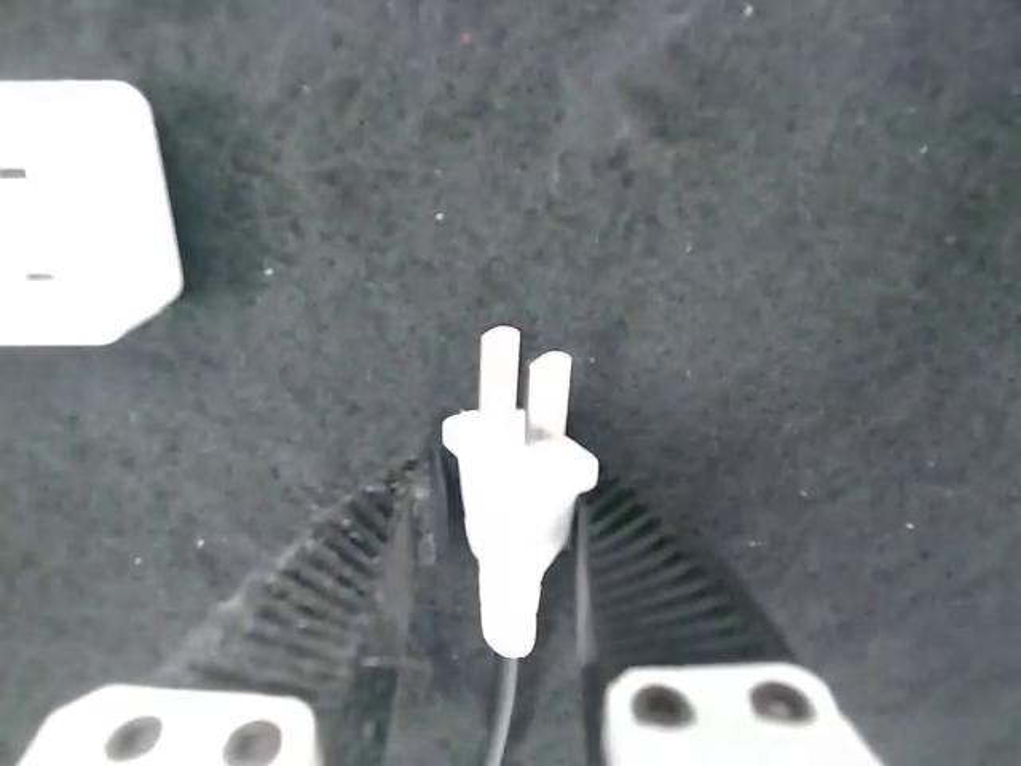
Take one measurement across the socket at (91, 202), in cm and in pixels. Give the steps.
Physical size ≈ 3.1 cm
Opposite edges: (91, 80), (91, 345)
Size in the image = 345 − 80 = 265 px
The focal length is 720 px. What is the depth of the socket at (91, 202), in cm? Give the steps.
Depth = focal length × physical size ÷ size in the image = 720 × 3.1 ÷ 265 = 8.4 cm
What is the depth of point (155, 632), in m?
0.129
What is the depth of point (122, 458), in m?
0.116
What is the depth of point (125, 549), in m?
0.123
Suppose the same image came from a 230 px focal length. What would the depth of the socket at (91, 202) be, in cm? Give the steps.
Depth = focal length × physical size ÷ size in the image = 230 × 3.1 ÷ 265 = 2.7 cm
